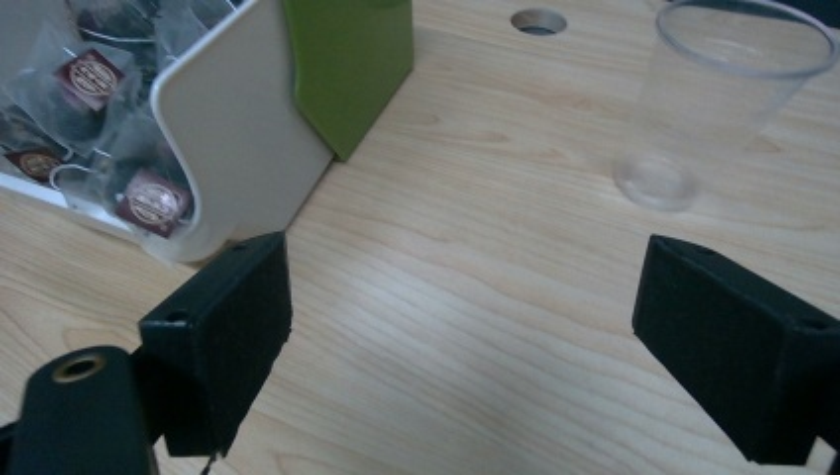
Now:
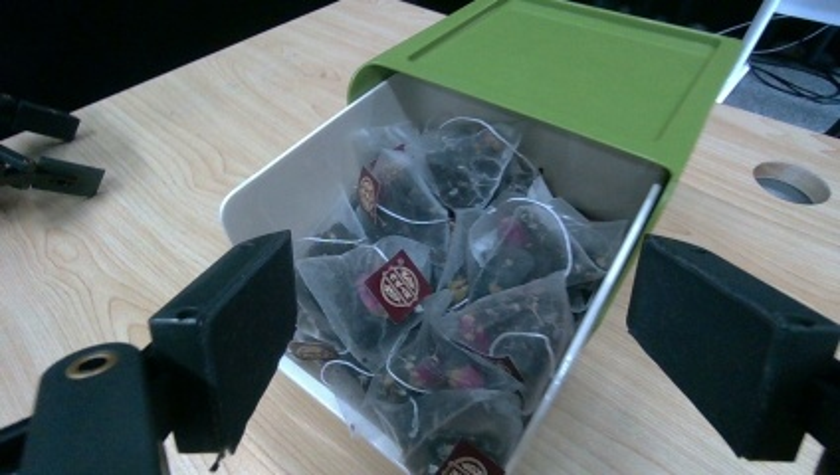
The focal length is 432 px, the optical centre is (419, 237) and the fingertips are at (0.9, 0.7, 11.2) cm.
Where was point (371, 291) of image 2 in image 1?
[61, 81]
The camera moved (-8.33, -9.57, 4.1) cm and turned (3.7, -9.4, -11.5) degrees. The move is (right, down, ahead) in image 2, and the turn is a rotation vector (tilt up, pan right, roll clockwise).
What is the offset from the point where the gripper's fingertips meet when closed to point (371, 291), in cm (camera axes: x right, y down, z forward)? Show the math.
In image 1: (61, 81)
Lens distortion: small
With the camera's turn undone = (61, 81) rotated by (-3.7, 9.4, 11.5) degrees = (203, 73)
Disparity in y = 73 − 291 = -218 px
Pixels from centre = 73 − 237 = -164 px
Depth = (focal length × move down − pixels from centre × move ahead) / disparity = (432 × (-9.57) − (-164) × 4.1) / (-218) = (-4134.24 − (-672.4)) / (-218) = -3461.84 / (-218) = 15.9 cm
Right of the camera = (x − centre x) × depth / focal length = (371 − 419) × 15.9 / 432 = -1.8 cm
Down from the camera = (y − centre y) × depth / focal length = (291 − 237) × 15.9 / 432 = 2.0 cm
Offset = (right, down, depth) − fingertips = (-1.8, 2.0, 15.9) − (0.9, 0.7, 11.2) = (-2.7, 1.3, 4.7) cm
Is that point where the fingertips would close? no
